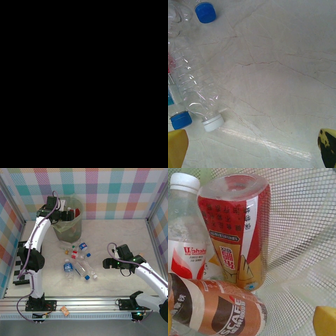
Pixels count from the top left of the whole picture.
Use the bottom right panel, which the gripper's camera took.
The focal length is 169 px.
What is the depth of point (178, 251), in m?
0.17
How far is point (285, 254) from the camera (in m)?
0.20
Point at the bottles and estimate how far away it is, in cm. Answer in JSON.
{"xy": [234, 230], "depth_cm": 15.9}
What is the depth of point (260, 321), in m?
0.19
